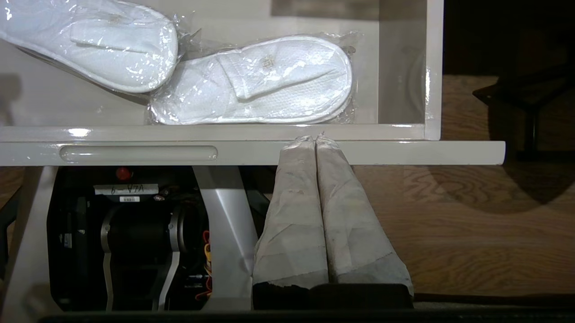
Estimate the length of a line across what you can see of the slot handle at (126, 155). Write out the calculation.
Real size: about 11.7 cm
Edges: (59, 155), (216, 155)
Size in pixels = 216 - 59 = 157 px
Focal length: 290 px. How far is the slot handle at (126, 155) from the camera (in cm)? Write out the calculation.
Distance from the camera = focal length * real size / size in pixels = 290 * 11.7 / 157 = 21.6 cm
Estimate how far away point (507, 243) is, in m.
0.814
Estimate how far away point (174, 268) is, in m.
0.599
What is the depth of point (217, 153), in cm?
21.2
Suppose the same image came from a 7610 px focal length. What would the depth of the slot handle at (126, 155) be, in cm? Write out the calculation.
Distance from the camera = focal length * real size / size in pixels = 7610 * 11.7 / 157 = 567.1 cm
